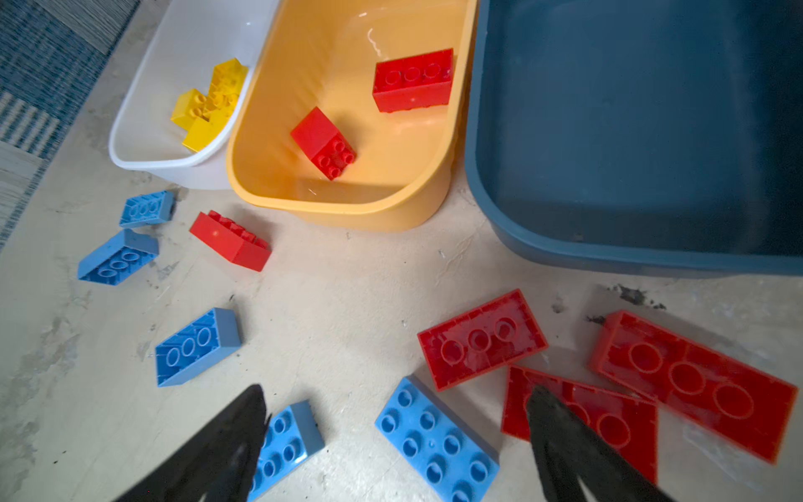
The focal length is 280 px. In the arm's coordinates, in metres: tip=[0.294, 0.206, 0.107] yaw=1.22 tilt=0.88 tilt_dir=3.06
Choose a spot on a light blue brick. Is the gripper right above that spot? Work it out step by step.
Light blue brick: at (146, 210)
Going straight down, the gripper lands at: (439, 393)
Offset right in the image ≈ -0.317 m
Offset up in the image ≈ 0.161 m
Image right, in the arm's axes = (cos(yaw), sin(yaw)) = (cos(1.22), sin(1.22)) = (0.344, 0.939)
Image up, in the arm's axes = (-sin(yaw), cos(yaw)) = (-0.939, 0.344)
Move = offset right × image right + offset up × image up = -0.317 × (0.344, 0.939) + 0.161 × (-0.939, 0.344) = (-0.260, -0.242) m
New position = tip + move = (0.294, 0.206) + (-0.260, -0.242) = (0.034, -0.036) m
Distance to move = √((-0.260)² + (-0.242)²) = 0.355 m
Lined up (within 0.02 m)? 0.355 ≥ 0.02, so no
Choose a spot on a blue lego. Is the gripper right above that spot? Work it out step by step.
Blue lego: at (129, 249)
Going straight down, the gripper lands at: (439, 393)
Offset right in the image ≈ -0.305 m
Offset up in the image ≈ 0.113 m
Image right, in the arm's axes = (cos(yaw), sin(yaw)) = (cos(1.22), sin(1.22)) = (0.344, 0.939)
Image up, in the arm's axes = (-sin(yaw), cos(yaw)) = (-0.939, 0.344)
Move = offset right × image right + offset up × image up = -0.305 × (0.344, 0.939) + 0.113 × (-0.939, 0.344) = (-0.211, -0.248) m
New position = tip + move = (0.294, 0.206) + (-0.211, -0.248) = (0.083, -0.042) m
Distance to move = √((-0.211)² + (-0.248)²) = 0.326 m
Lined up (within 0.02 m)? 0.326 ≥ 0.02, so no
